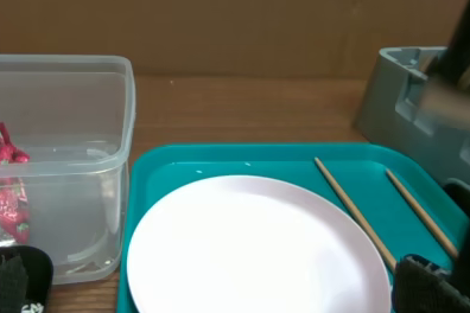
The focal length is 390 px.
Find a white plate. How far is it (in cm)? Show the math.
Location: (255, 270)
Edges: (127, 260), (381, 260)
Size in the image = 381 − 127 = 254 px
Real size ≈ 18.6 cm
Distance from the camera = focal length × real size / size in the image = 390 × 18.6 / 254 = 28.6 cm
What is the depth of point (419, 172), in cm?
40.3
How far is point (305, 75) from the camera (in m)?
0.642
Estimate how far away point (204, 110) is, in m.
0.523
